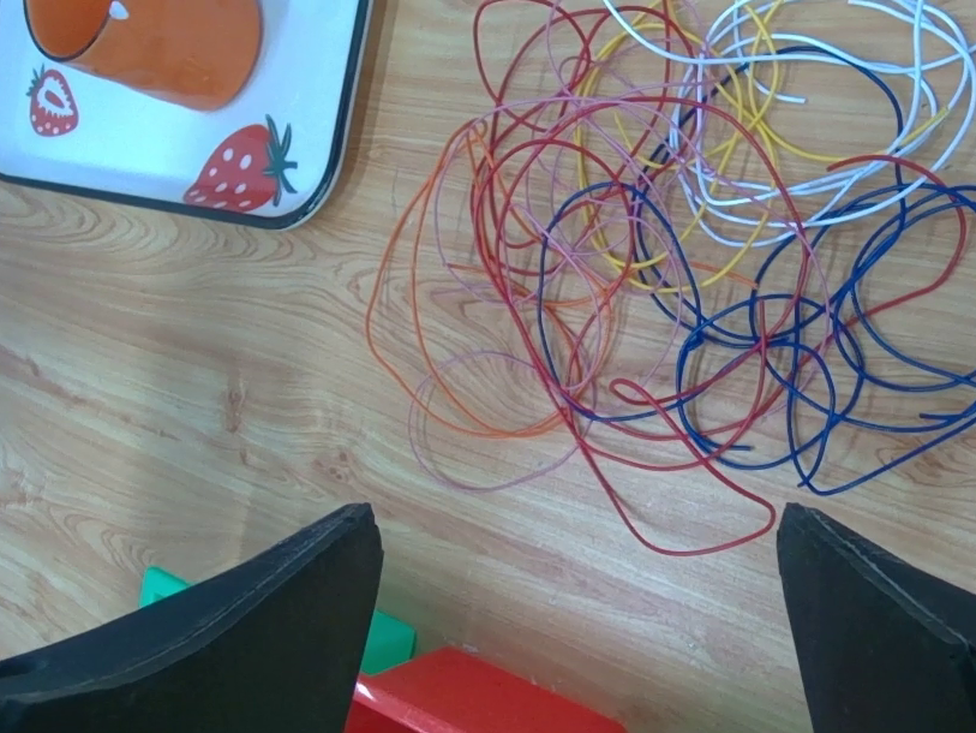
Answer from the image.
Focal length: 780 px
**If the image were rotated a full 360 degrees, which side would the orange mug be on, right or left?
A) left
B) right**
A

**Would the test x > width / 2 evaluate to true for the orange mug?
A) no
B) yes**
A

